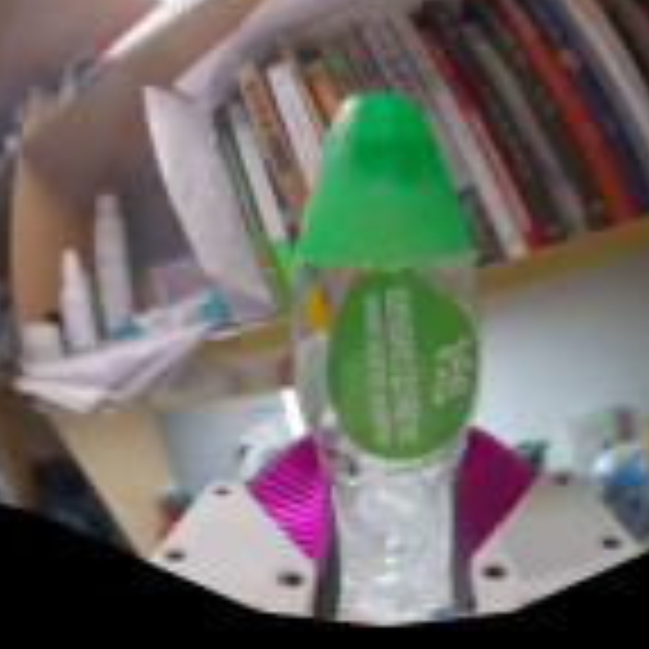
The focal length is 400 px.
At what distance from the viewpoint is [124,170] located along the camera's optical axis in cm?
62.3

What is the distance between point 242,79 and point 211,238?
0.496ft

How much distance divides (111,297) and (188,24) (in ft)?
1.223

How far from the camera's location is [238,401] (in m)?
0.752

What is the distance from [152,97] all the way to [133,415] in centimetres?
50.9

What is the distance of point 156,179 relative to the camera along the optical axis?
0.710 metres

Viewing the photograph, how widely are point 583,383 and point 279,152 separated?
0.560 m

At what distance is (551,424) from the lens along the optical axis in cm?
55.7

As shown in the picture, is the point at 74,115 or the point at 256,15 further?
the point at 74,115

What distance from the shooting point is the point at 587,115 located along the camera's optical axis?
0.724 ft

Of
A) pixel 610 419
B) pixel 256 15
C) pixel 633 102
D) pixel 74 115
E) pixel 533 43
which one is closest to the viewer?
pixel 633 102

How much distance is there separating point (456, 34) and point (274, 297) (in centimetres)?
29.5

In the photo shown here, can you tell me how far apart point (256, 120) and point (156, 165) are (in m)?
0.426

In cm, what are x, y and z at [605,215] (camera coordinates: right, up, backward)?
(21.3, 7.8, -23.9)

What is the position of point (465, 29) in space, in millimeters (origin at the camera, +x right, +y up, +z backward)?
(120, 266, -270)

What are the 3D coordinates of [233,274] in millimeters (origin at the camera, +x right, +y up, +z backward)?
(-82, 43, -349)

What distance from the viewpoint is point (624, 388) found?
50.8cm

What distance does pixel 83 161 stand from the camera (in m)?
0.537

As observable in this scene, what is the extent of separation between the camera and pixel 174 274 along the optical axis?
1.981 feet

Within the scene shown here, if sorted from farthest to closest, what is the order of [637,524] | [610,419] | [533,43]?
1. [610,419]
2. [637,524]
3. [533,43]

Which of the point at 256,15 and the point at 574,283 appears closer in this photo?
the point at 256,15

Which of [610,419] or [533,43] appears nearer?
[533,43]

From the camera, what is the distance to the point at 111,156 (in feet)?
1.835
